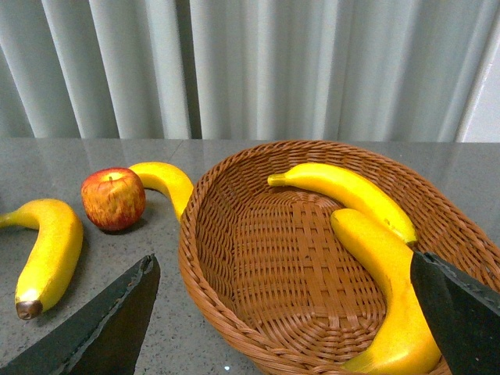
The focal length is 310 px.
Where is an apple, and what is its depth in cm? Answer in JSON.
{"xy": [113, 194], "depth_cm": 34.7}
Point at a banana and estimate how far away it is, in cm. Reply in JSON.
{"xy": [44, 279], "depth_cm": 26.7}
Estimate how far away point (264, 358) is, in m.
0.166
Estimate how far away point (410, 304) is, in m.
0.217
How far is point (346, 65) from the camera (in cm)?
57.9
